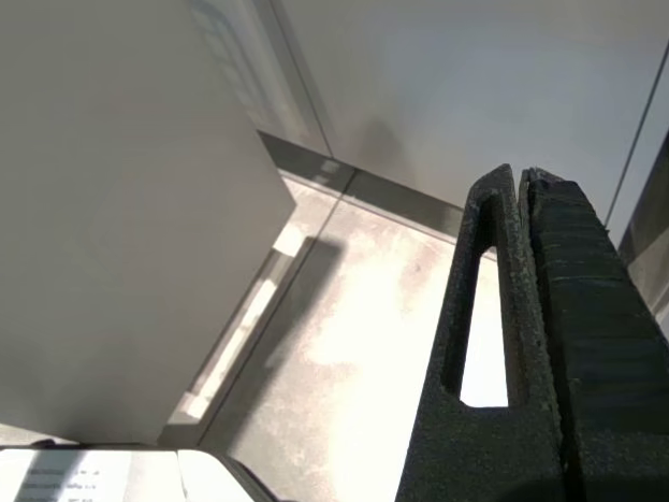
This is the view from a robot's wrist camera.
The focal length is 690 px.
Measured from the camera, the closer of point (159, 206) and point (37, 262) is point (37, 262).
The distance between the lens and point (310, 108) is 716 mm.
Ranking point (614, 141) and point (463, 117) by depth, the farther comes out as point (463, 117).
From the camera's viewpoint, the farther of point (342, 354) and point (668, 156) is point (342, 354).
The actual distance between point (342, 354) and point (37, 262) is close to 396 mm.
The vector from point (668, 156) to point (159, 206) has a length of 403 mm.
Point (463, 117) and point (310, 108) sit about 187 mm from each other.
